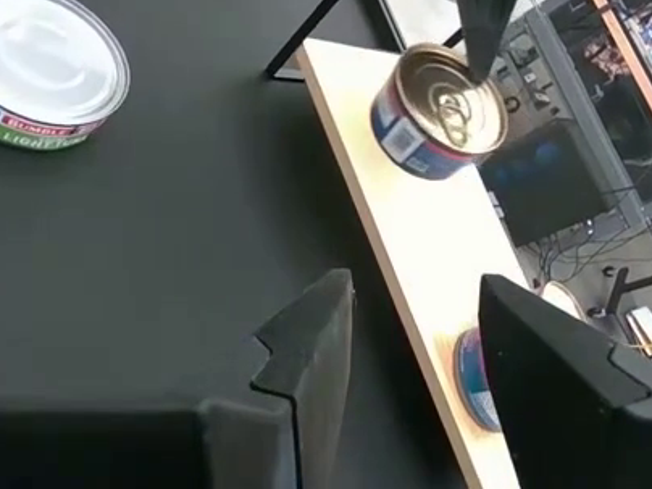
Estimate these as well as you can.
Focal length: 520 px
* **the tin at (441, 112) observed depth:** 0.34 m
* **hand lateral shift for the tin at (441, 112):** right 0.03 m
